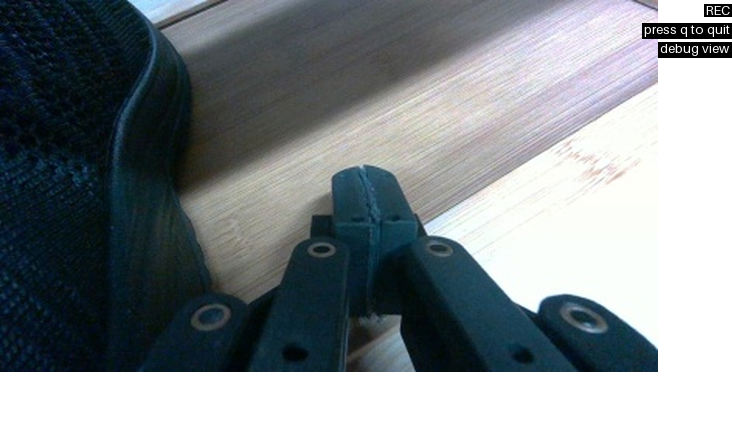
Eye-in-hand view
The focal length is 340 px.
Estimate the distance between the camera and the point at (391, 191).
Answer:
~0.085 m
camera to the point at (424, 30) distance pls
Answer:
~0.164 m
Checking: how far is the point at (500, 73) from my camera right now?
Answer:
~0.142 m
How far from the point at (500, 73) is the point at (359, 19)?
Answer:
~0.078 m
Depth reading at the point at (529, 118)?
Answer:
~0.127 m
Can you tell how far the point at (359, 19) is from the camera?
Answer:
~0.177 m
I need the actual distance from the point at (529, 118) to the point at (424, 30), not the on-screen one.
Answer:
~0.070 m
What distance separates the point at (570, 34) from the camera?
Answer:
~0.147 m
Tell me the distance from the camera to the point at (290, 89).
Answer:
~0.157 m
